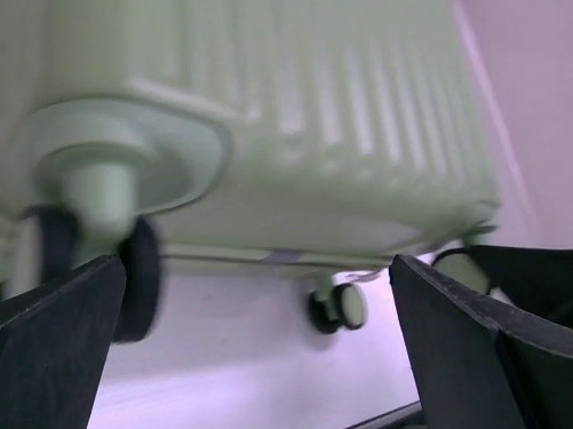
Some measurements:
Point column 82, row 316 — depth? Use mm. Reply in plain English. Depth: 118 millimeters.
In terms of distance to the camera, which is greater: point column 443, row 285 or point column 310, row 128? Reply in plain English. It's point column 310, row 128.
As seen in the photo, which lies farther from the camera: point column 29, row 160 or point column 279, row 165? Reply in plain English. Probably point column 279, row 165.
